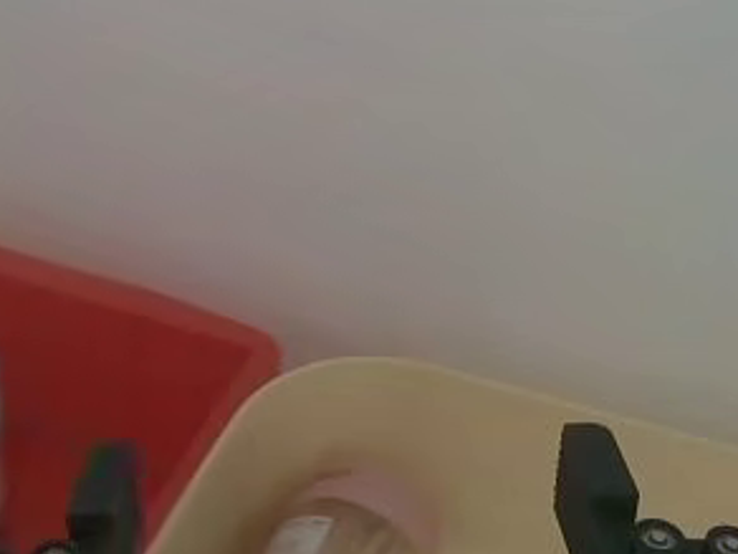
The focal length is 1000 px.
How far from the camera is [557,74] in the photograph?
0.285 metres

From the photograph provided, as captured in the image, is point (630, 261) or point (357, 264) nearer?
point (630, 261)

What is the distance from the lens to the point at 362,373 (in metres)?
0.292

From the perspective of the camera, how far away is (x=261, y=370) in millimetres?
310

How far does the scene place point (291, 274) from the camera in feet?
1.160

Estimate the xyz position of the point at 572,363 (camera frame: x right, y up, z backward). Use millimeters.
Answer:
(66, -28, -331)

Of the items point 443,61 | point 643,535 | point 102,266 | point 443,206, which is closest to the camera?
point 643,535

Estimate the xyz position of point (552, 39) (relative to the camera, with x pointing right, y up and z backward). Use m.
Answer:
(0.051, 0.066, -0.280)

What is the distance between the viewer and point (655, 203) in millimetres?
295

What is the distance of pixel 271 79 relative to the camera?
31.7 centimetres

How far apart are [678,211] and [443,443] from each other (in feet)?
0.319

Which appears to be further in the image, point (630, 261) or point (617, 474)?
point (630, 261)

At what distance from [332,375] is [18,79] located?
163 mm

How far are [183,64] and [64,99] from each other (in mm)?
53

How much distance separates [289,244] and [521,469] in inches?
4.34

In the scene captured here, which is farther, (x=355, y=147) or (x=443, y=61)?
(x=355, y=147)

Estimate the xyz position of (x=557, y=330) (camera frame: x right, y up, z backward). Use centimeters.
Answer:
(6.1, -1.7, -32.7)

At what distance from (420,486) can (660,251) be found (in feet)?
0.337

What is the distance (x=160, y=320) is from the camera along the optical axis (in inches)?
12.64

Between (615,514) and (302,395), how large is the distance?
146 mm

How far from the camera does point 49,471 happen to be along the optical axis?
13.05 inches

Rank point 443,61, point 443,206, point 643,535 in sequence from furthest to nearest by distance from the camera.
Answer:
point 443,206, point 443,61, point 643,535

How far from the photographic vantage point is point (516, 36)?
283 millimetres
